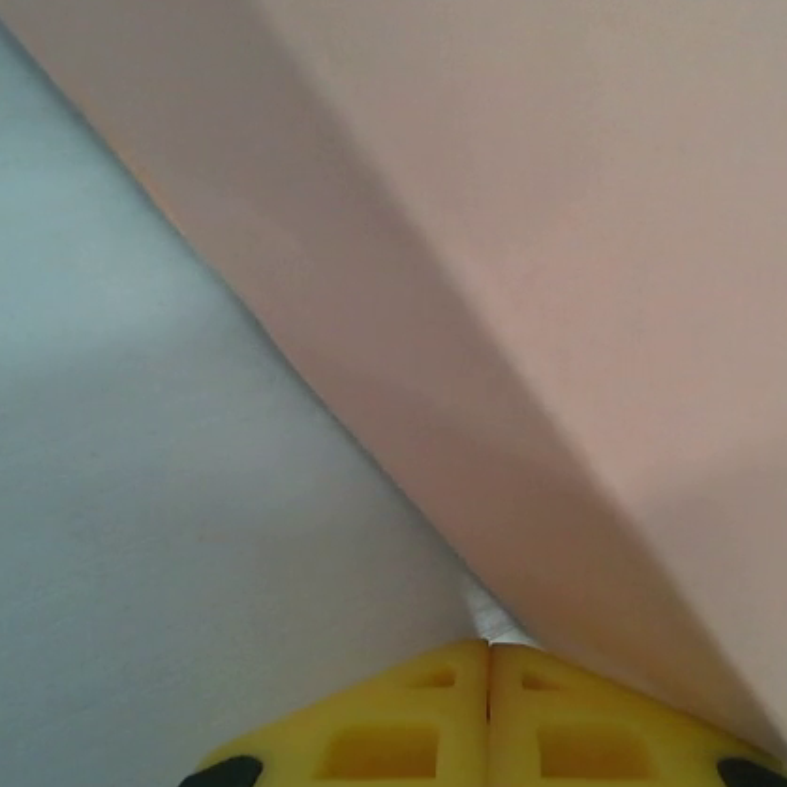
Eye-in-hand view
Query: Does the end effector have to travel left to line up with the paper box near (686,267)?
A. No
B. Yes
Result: A
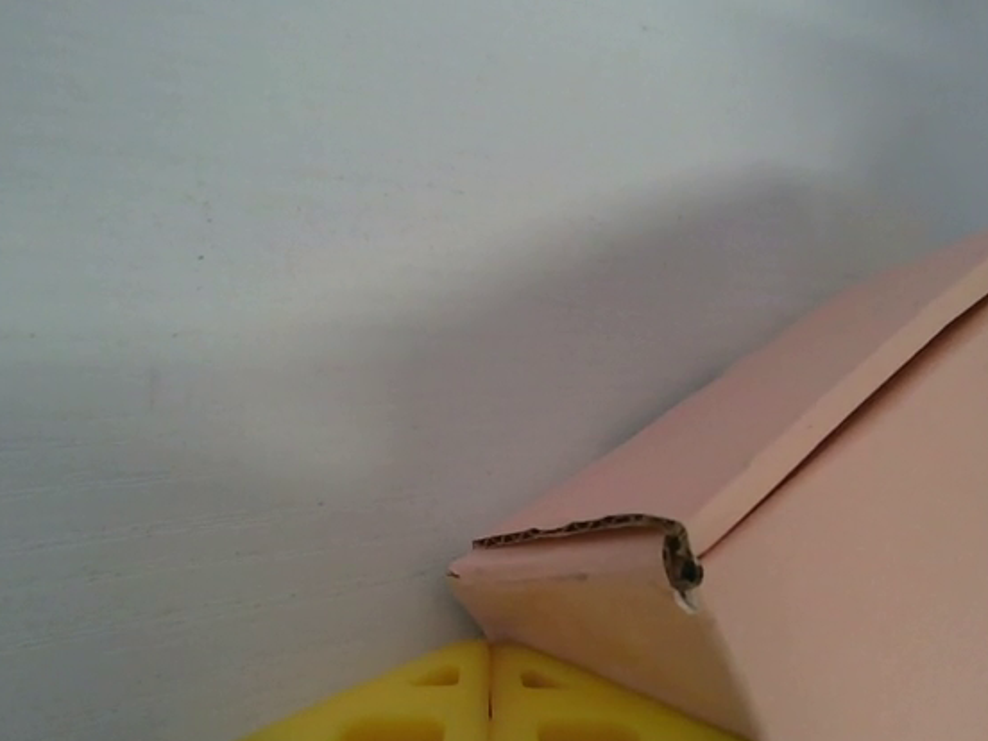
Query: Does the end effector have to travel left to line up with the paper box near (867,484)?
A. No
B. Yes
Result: A
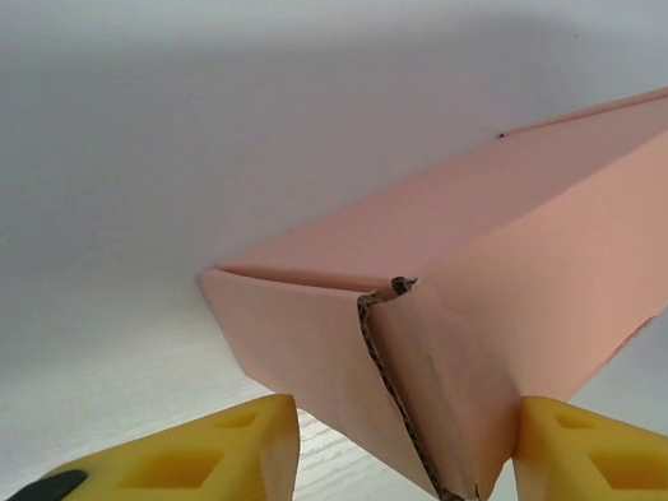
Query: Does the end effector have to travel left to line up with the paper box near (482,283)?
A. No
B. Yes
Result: A
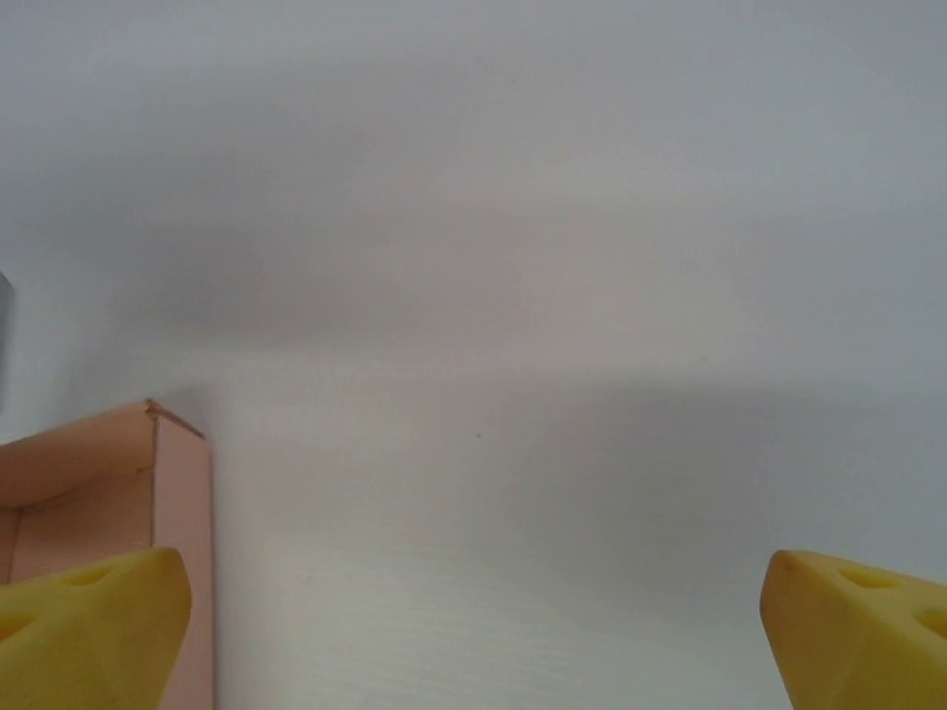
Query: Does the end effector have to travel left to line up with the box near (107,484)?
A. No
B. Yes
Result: B
